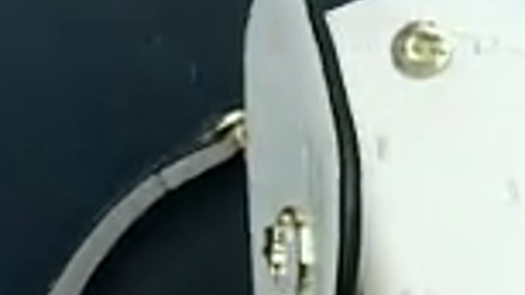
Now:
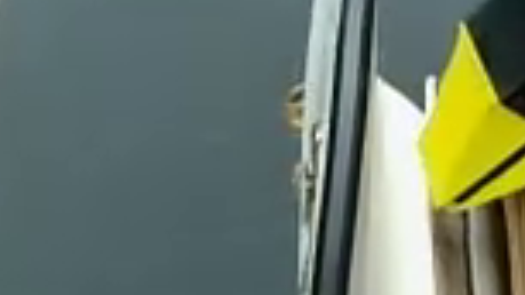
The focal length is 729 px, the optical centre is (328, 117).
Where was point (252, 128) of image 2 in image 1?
[213, 28]
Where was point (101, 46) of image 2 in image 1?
out of view
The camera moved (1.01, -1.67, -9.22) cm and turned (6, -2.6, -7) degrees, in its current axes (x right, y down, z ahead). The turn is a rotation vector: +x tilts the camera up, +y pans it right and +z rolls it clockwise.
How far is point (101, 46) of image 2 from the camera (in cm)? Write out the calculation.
In image 1: out of view, so can't triangulate
Estimated depth ≈ 46.4 cm
